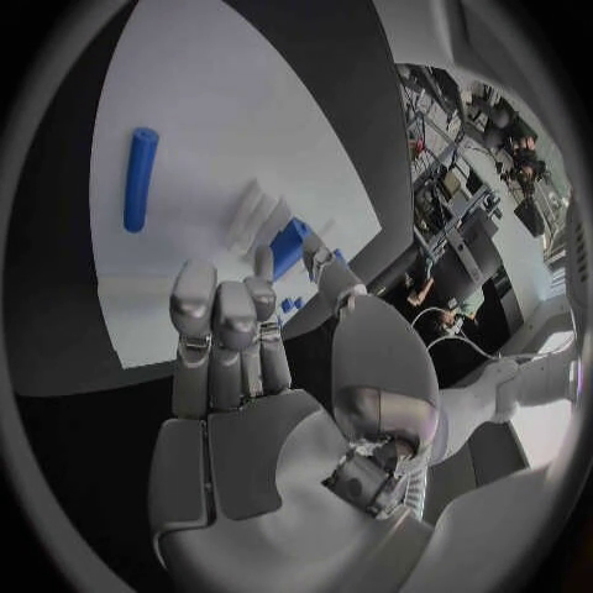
(1) What's the depth of the spot at (150, 350) in this frame?
Solution: 21.4 centimeters.
(2) From where this photo was taken, how far away is the spot at (159, 216)?
Solution: 9.3 centimeters.
(3) Seen from the camera, which is farther off, the spot at (320, 194) or the spot at (378, 215)?
Solution: The spot at (378, 215).
(4) Which is at a greater distance from the camera, the spot at (163, 326) or the spot at (321, 198)?
Solution: The spot at (163, 326).
(5) How far does the spot at (335, 188) lie from the point of view of this shot?
Solution: 15.5 centimeters.
